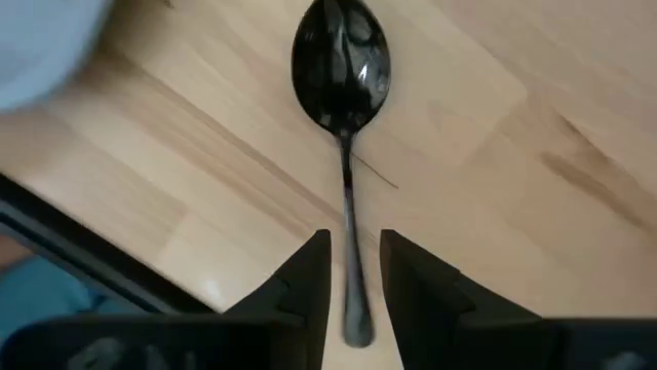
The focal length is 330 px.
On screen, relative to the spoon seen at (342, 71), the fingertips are lower.
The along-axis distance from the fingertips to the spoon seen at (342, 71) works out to 0.039m.
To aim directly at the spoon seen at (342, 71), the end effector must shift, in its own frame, up.
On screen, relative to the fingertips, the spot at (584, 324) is lower.
